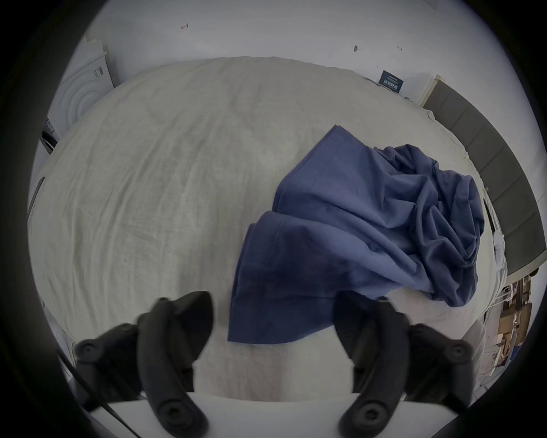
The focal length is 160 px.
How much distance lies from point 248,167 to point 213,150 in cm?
5.1

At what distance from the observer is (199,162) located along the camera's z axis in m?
0.162

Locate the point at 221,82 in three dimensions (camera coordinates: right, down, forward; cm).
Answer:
(-12.4, -32.0, 27.6)

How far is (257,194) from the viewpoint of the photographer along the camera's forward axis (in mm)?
151

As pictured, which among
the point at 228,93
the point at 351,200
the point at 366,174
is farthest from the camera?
the point at 228,93

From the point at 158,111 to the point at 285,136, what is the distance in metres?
0.258

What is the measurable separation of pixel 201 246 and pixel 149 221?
0.064m

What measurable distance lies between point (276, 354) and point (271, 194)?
14.1cm

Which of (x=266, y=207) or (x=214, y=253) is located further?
(x=266, y=207)

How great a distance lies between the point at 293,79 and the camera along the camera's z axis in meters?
0.324

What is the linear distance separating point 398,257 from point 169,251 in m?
0.204

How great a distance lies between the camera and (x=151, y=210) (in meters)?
0.131

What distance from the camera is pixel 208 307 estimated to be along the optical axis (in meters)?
0.092

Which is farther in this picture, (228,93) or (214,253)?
(228,93)

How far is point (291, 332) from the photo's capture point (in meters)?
0.102

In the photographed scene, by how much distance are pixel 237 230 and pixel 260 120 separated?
0.169 metres

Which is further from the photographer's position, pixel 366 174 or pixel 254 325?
pixel 366 174

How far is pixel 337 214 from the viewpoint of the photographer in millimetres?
136

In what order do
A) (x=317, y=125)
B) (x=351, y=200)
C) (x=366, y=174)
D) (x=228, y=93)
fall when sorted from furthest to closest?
(x=228, y=93) → (x=317, y=125) → (x=366, y=174) → (x=351, y=200)

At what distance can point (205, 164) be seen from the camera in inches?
6.34

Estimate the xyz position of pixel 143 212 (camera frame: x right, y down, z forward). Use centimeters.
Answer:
(-13.3, -0.7, 12.9)

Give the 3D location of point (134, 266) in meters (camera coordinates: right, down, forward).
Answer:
(-0.126, 0.043, 0.107)

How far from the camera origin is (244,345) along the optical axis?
0.098 meters
